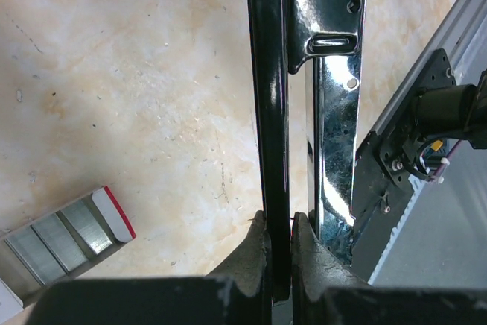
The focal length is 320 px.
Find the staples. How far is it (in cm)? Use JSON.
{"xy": [53, 243], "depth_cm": 17.8}
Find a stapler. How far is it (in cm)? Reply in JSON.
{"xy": [269, 112], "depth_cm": 9.1}
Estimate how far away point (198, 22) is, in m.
0.225
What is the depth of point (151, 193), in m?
0.215
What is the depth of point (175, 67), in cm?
21.8
